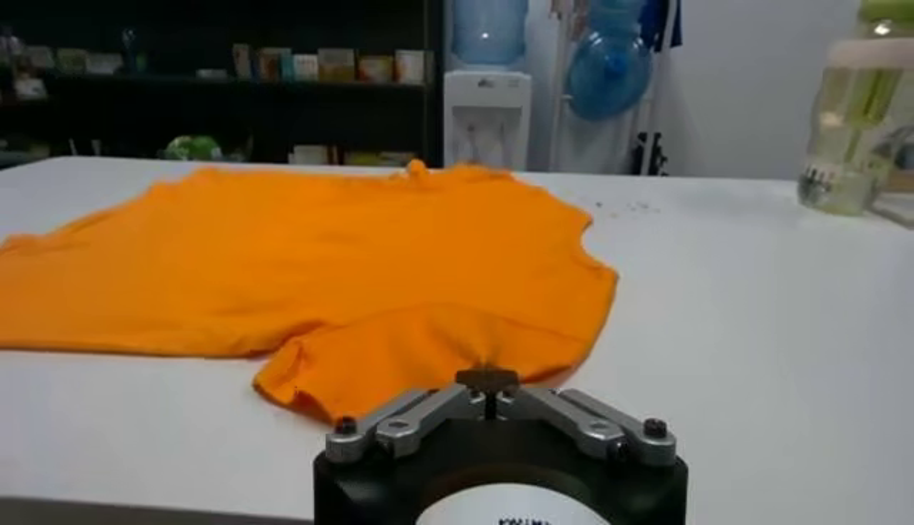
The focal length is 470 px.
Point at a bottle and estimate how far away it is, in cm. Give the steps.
Pixel: (607, 80)
Endpoints: (571, 60), (650, 60)
Size in the image = 650 − 571 = 79 px
Real size ≈ 25.0 cm
Distance = focal length × real size ÷ size in the image = 470 × 25.0 ÷ 79 = 148.7 cm
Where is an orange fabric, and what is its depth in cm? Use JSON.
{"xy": [410, 277], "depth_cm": 39.3}
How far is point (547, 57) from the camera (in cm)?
186.9
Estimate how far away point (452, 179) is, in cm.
64.6
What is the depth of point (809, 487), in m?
0.212
